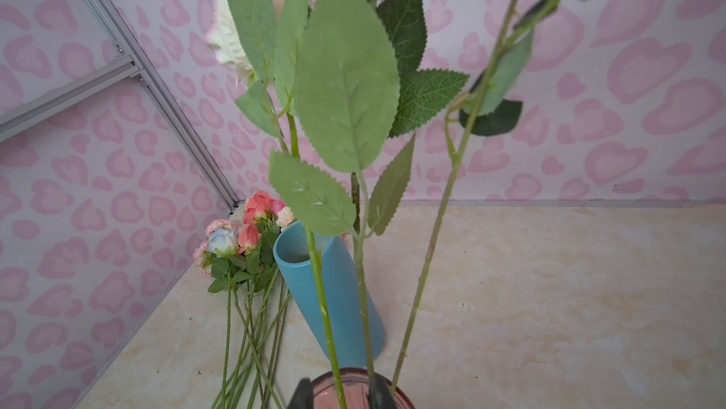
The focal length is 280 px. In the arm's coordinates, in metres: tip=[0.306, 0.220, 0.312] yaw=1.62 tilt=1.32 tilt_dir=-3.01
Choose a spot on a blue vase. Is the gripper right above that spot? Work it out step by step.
Blue vase: pixel (290, 251)
Spot straight below the gripper: below the image
Gap right in the image ≈ -0.091 m
Gap up in the image ≈ 0.193 m
Image right, in the arm's axes = (cos(yaw), sin(yaw)) = (cos(1.62), sin(1.62)) = (-0.049, 0.999)
Image up, in the arm's axes = (-sin(yaw), cos(yaw)) = (-0.999, -0.049)
Move = gap right · image right + gap up · image up = -0.091 · (-0.049, 0.999) + 0.193 · (-0.999, -0.049) = (-0.188, -0.100) m
Target = tip + move = (0.306, 0.220) + (-0.188, -0.100) = (0.118, 0.120) m
Distance to move = √((-0.188)² + (-0.100)²) = 0.213 m
Lined up (within 0.02 m)? 0.213 ≥ 0.02, so no
